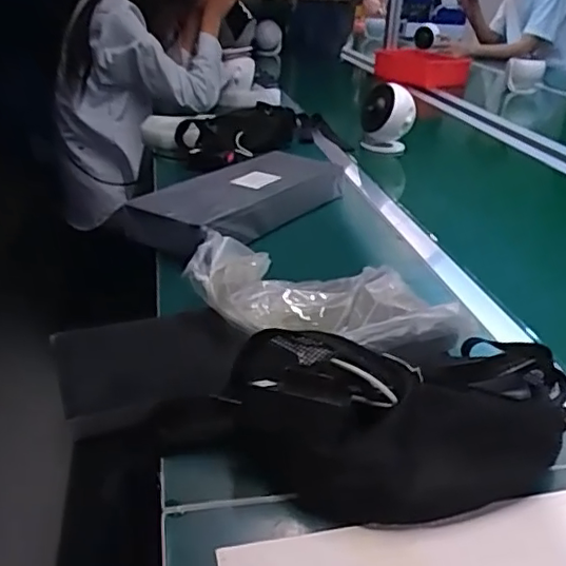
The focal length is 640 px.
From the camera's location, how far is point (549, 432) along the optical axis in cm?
49.5

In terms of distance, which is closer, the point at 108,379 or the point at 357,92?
the point at 108,379

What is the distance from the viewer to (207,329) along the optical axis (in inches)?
23.90

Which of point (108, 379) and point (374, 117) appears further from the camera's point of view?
point (374, 117)

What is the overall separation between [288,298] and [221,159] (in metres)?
0.548

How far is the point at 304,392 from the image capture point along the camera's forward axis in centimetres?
46.9

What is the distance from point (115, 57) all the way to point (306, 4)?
1.455 metres

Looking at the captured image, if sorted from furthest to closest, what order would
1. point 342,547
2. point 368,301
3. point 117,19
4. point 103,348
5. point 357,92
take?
point 357,92
point 117,19
point 368,301
point 103,348
point 342,547

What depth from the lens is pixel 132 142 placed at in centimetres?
154.2

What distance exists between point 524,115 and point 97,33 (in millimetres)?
1350

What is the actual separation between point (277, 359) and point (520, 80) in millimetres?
1905

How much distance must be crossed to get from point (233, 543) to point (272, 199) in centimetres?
56.9

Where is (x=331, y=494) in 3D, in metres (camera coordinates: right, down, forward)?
(0.034, 0.149, 0.451)

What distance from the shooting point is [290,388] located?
47.6cm

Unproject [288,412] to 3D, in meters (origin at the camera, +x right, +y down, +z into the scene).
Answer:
(0.004, 0.094, 0.466)

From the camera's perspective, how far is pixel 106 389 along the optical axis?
50.9 cm

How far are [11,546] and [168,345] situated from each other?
0.322m

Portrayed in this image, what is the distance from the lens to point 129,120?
155.7cm

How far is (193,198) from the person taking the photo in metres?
0.841

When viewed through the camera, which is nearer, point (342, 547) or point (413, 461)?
point (342, 547)

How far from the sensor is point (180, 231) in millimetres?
806

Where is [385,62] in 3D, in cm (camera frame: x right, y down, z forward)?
(36.2, -78.1, 225.7)

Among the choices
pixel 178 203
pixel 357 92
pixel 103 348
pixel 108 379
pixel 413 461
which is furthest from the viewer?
pixel 357 92
